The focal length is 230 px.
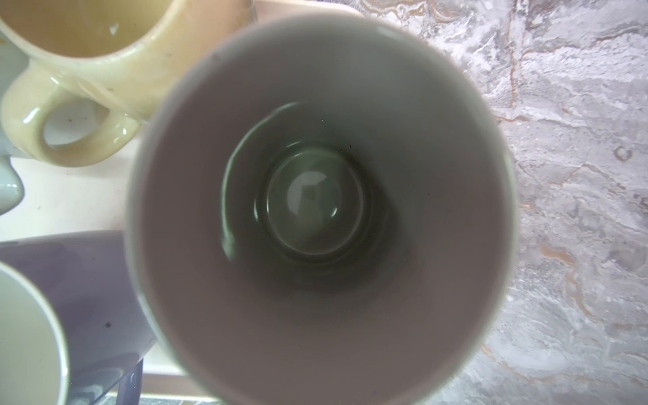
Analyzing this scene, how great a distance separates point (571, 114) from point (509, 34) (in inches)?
3.07

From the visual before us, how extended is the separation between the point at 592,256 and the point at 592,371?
0.088 meters

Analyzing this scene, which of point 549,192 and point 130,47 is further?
point 549,192

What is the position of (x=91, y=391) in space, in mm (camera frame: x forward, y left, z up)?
(98, 101, -79)

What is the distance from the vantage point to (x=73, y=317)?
92mm

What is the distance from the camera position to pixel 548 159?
0.592 feet

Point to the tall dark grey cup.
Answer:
(316, 210)

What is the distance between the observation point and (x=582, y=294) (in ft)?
0.601

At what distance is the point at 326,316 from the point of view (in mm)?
88

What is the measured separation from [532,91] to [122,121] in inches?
11.47

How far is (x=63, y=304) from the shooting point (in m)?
0.090

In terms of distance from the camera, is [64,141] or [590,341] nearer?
[64,141]

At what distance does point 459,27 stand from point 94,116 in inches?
10.18

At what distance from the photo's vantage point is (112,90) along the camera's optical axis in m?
0.094

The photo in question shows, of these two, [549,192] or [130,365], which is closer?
[130,365]

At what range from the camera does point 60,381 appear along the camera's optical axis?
0.086m

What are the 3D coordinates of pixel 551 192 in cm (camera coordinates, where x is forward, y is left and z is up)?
(18.1, -18.0, 0.4)

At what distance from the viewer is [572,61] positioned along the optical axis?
0.589ft
